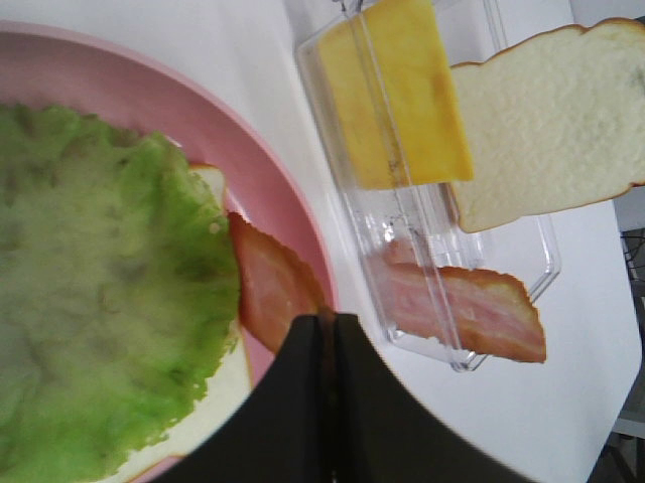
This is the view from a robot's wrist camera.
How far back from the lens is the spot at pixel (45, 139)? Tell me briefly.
14.9 cm or so.

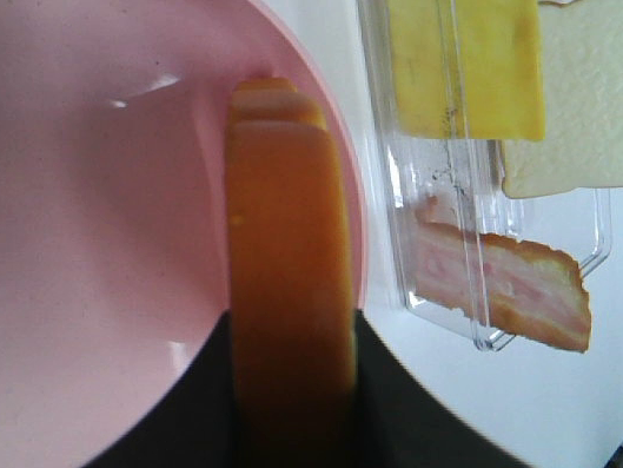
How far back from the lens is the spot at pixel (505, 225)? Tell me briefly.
36.7 cm or so.

